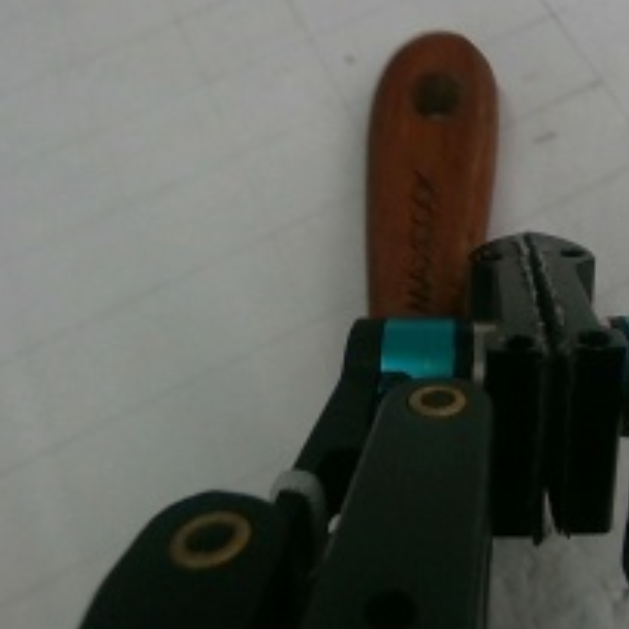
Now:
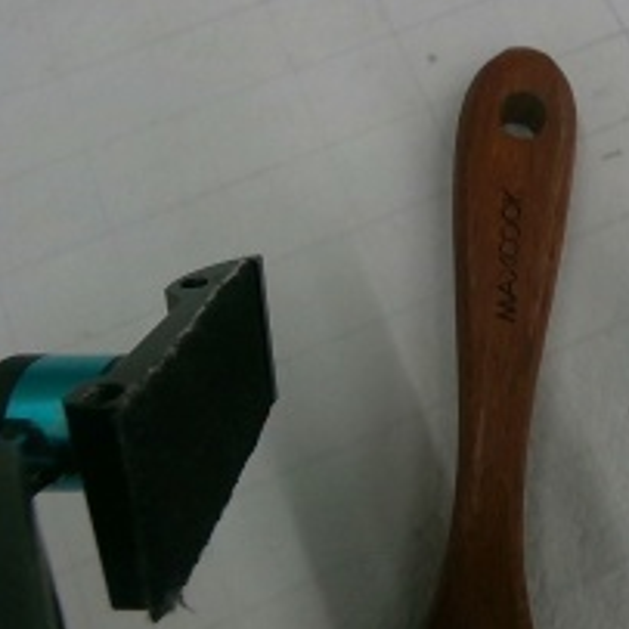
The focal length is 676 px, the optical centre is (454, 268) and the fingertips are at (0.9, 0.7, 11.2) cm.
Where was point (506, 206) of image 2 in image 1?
[417, 188]
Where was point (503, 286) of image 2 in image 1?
[415, 274]
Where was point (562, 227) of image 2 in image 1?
[485, 210]
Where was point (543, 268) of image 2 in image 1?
[462, 251]
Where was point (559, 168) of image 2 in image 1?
[476, 146]
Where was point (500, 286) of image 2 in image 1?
[412, 274]
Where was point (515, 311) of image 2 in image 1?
[430, 299]
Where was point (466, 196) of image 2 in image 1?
[375, 183]
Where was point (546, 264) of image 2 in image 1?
[465, 248]
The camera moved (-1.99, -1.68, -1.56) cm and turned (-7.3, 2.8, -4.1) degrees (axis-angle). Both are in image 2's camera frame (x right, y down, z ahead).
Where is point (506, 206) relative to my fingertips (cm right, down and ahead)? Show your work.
Same point in image 1: (417, 188)
Lens distortion: small
With the camera's turn undone = (417, 188) rotated by (7.3, -2.8, 4.1) degrees = (392, 95)
Shift in x = 392 - 506 = -114 px
Pixels from centre = 392 - 454 = -62 px
Depth = (focal length * move right - pixels from centre * move ahead) / shift = (676 * (-1.99) - (-62) * (-1.56)) / (-114) = (-1345.24 - 96.72) / (-114) = -1441.96 / (-114) = 12.6 cm
Right of the camera = (x - centre x) * depth / focal length = (506 - 454) * 12.6 / 676 = 1.0 cm
Down from the camera = (y - centre y) * depth / focal length = (206 - 268) * 12.6 / 676 = -1.2 cm
Offset = (right, down, depth) - fingertips = (1.0, -1.2, 12.6) - (0.9, 0.7, 11.2) = (0.1, -1.9, 1.4) cm
If I closed now, would that point be between the fingertips? no
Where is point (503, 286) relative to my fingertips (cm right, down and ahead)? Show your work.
Same point in image 1: (415, 274)
Lens distortion: small
With the camera's turn undone = (415, 274) rotated by (7.3, -2.8, 4.1) degrees = (384, 183)
Shift in x = 384 - 503 = -119 px
Pixels from centre = 384 - 454 = -70 px
Depth = (focal length * move right - pixels from centre * move ahead) / shift = (676 * (-1.99) - (-70) * (-1.56)) / (-119) = (-1345.24 - 109.2) / (-119) = -1454.44 / (-119) = 12.2 cm
Right of the camera = (x - centre x) * depth / focal length = (503 - 454) * 12.2 / 676 = 0.9 cm
Down from the camera = (y - centre y) * depth / focal length = (286 - 268) * 12.2 / 676 = 0.3 cm
Offset = (right, down, depth) - fingertips = (0.9, 0.3, 12.2) - (0.9, 0.7, 11.2) = (0.0, -0.4, 1.0) cm
If I closed now, would that point be between the fingertips? maybe
